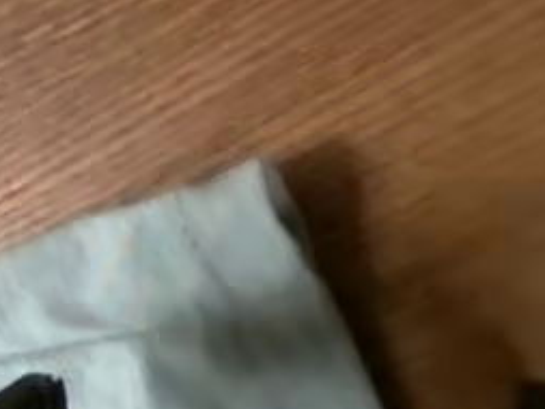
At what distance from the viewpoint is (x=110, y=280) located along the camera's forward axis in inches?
4.66

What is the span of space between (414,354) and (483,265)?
17mm

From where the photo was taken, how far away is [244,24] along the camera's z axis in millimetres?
110

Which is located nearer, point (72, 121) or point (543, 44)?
point (543, 44)

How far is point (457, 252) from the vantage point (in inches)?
4.03

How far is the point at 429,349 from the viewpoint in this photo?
0.342ft

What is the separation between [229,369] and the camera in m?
0.11

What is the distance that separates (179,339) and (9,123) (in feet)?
0.16

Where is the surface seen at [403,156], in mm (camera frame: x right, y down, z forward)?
(20, -7, 104)

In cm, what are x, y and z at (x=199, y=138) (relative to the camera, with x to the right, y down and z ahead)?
(-1.2, -1.1, 11.3)

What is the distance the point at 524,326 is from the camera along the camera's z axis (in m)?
0.10

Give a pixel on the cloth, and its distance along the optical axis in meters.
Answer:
[149,317], 0.116 meters

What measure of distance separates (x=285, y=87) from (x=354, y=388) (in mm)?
47

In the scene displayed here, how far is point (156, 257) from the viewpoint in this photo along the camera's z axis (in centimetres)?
11.6

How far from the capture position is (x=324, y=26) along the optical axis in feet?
0.35

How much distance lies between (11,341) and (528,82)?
9.5cm
